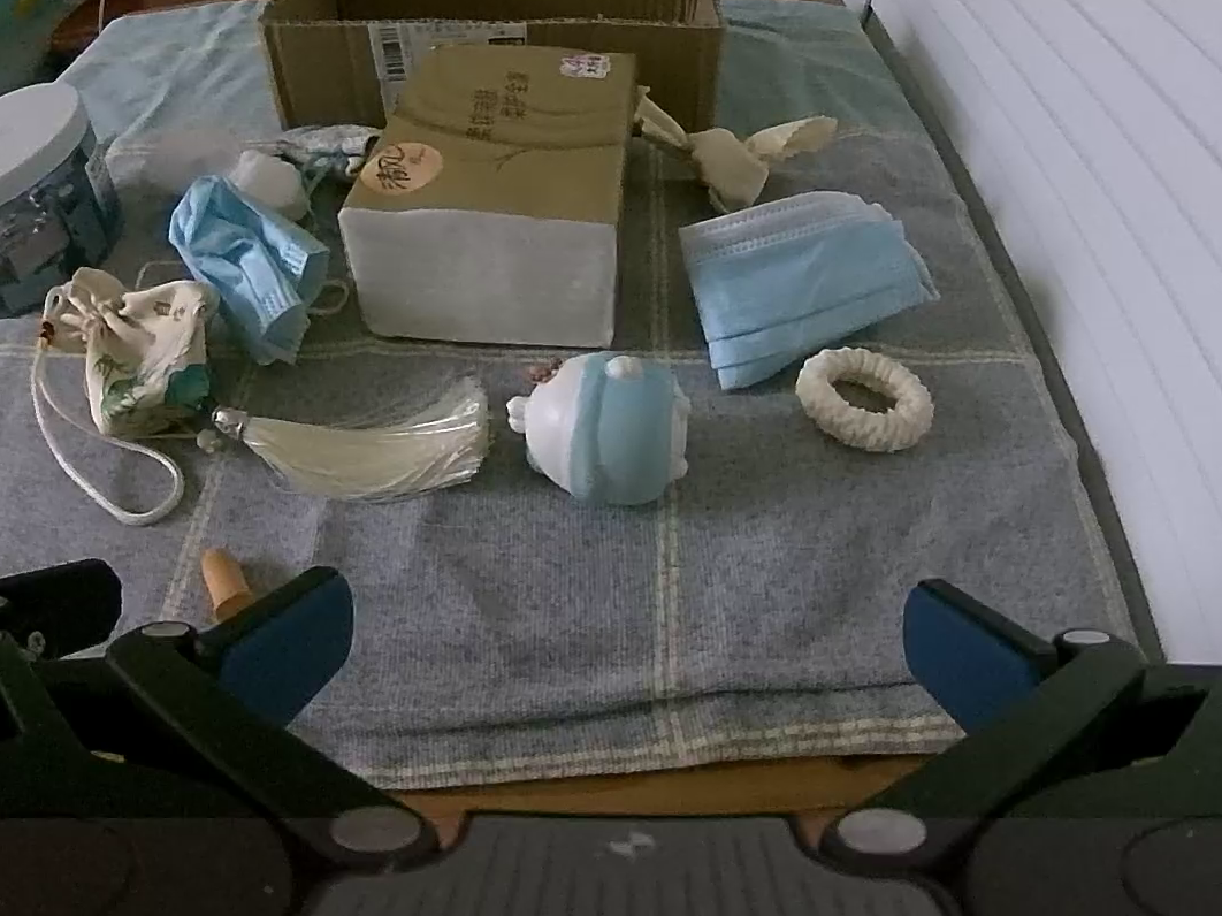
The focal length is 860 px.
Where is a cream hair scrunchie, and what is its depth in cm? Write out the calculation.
Location: (906, 421)
Endpoints: (802, 369), (926, 431)
Size in the image = sqrt((926 - 802)**2 + (431 - 369)**2) = 139 px
Physical size ~ 4.7 cm
Depth = focal length * physical size / size in the image = 860 * 4.7 / 139 = 29.1 cm
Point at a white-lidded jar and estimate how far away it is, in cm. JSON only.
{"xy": [12, 193], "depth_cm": 27.9}
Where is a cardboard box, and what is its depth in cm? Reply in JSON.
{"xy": [369, 1], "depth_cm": 46.8}
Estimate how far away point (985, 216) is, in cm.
40.4
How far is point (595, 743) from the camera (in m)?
0.211
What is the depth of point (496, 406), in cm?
29.0
